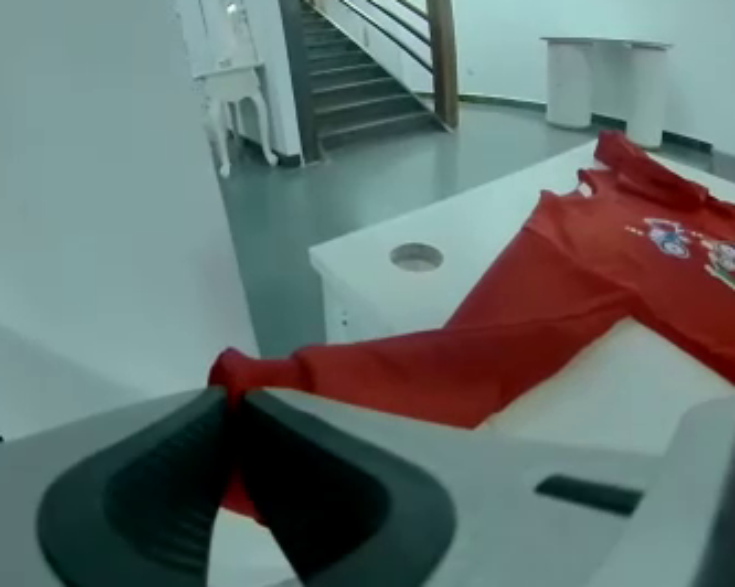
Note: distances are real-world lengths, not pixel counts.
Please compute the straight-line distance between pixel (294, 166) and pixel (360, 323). 2150 mm
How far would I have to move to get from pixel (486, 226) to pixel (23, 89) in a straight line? 482 mm
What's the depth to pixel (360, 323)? 361 mm
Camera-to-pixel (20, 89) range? 70 mm
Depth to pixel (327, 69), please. 2780 mm
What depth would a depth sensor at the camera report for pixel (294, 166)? 2239 mm
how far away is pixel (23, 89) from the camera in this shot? 71 mm
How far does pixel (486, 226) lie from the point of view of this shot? 453 mm
